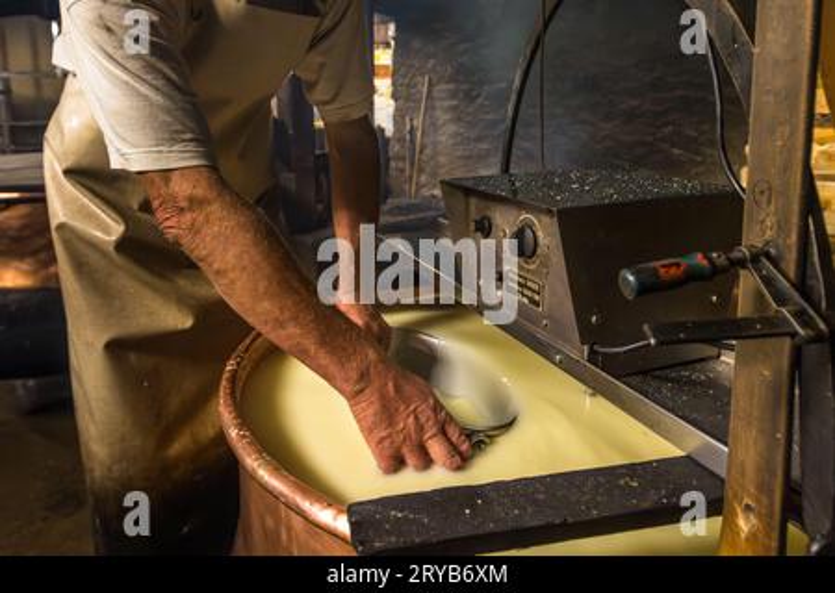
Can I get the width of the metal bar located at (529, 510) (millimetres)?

62 millimetres.

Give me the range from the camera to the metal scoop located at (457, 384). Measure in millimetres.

1622 millimetres.

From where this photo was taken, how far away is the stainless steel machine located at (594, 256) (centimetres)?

135.0 centimetres.

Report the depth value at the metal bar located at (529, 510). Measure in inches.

44.3 inches.

